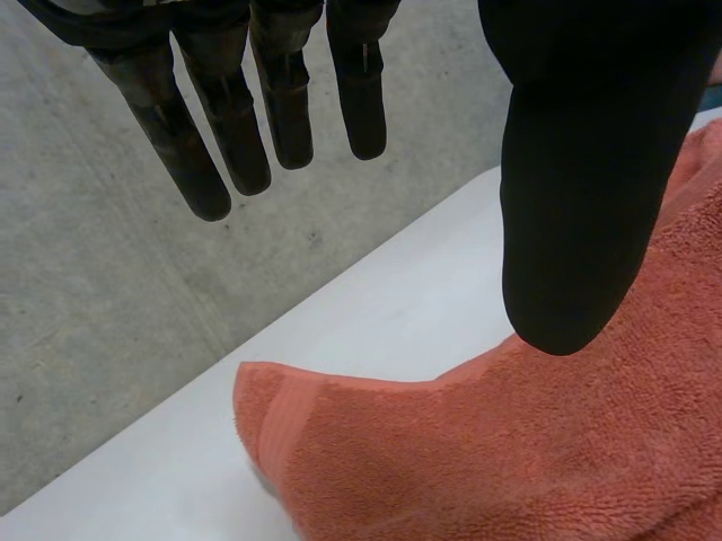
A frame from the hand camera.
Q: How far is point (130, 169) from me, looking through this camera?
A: Its depth is about 55.6 cm.
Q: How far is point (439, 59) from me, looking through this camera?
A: Its depth is about 86.1 cm.
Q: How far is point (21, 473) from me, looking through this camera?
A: Its depth is about 49.2 cm.
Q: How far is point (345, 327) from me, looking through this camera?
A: Its depth is about 50.7 cm.
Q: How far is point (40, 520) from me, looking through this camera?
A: Its depth is about 43.4 cm.
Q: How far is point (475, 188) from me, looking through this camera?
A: Its depth is about 81.0 cm.
